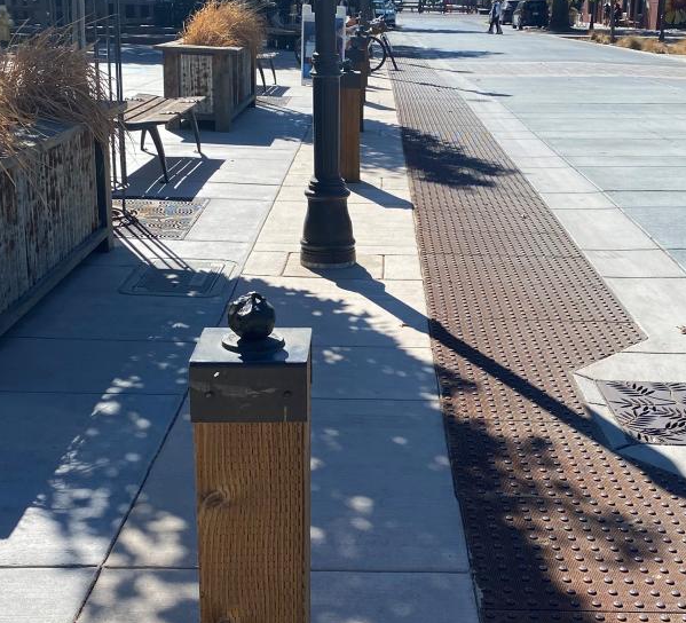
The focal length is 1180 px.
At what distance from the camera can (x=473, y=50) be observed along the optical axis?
40270 mm

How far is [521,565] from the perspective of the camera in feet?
14.6

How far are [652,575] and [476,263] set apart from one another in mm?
5067

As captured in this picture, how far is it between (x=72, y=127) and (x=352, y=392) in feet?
9.73

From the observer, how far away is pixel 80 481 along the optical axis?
5153 millimetres

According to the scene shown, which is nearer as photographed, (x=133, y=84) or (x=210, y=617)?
(x=210, y=617)

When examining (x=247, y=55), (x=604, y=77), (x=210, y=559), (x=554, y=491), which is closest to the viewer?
(x=210, y=559)

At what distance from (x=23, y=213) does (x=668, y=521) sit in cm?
428

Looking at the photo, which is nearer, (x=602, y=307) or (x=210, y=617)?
(x=210, y=617)

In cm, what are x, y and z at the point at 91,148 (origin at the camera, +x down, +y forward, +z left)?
(-118, 875, 182)

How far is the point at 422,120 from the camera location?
61.1 ft

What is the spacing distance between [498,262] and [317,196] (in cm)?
155

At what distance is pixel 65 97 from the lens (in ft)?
27.0

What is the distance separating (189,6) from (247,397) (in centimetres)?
4179

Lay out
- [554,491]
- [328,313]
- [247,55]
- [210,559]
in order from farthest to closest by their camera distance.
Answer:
[247,55], [328,313], [554,491], [210,559]

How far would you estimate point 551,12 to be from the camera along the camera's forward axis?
230 feet

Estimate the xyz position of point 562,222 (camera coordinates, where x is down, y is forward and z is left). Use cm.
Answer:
(-82, 1087, -203)

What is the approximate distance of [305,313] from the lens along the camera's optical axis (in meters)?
7.72

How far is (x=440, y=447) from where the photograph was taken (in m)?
5.60

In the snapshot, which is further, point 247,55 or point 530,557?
point 247,55

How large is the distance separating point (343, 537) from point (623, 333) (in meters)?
3.42

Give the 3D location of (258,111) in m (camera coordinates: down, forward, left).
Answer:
(-3.17, 19.03, 1.34)

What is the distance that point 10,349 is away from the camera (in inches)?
272
